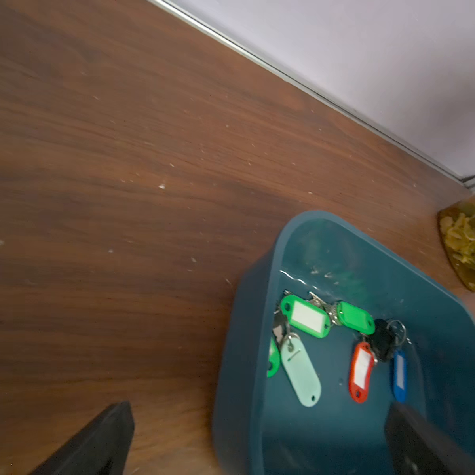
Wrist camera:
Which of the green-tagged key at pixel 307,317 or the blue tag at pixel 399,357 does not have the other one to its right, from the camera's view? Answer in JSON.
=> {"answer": "the blue tag"}
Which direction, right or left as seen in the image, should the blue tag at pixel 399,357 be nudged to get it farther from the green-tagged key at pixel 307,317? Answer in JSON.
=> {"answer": "right"}
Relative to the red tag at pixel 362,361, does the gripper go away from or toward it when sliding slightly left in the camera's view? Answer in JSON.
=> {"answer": "away from"}
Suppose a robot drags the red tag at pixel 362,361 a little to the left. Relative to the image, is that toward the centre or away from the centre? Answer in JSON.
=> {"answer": "toward the centre"}
